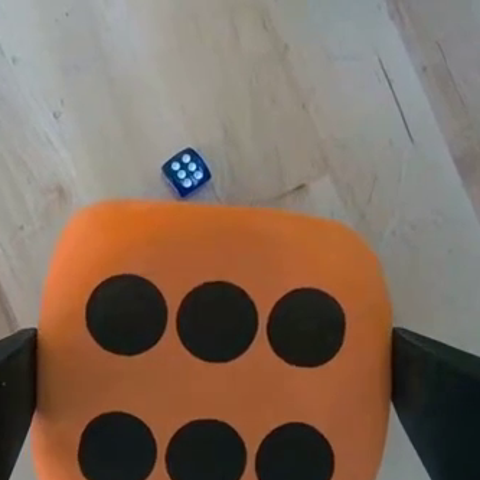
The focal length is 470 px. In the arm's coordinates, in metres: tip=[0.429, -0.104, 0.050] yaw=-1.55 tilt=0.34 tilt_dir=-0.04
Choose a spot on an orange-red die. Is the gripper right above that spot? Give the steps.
Orange-red die: at (211, 378)
Going straight down, the gripper lands at: (215, 345)
Error right in the picture ≈ -0.002 m
Error up in the picture ≈ -0.004 m
Picture right, in the arm's axes = (cos(yaw), sin(yaw)) = (cos(-1.55), sin(-1.55)) = (0.021, -1.000)
Picture up, in the arm's axes = (-sin(yaw), cos(yaw)) = (1.000, 0.021)
Move = error right × picture right + error up × picture up = -0.002 × (0.021, -1.000) + (-0.004) × (1.000, 0.021) = (-0.004, 0.002) m
Goal = tip + move = (0.429, -0.104) + (-0.004, 0.002) = (0.425, -0.102) m
Length of the move = √((-0.004)² + 0.002²) = 0.004 m
Lined up (within 0.02 m)? 0.004 < 0.02, so yes
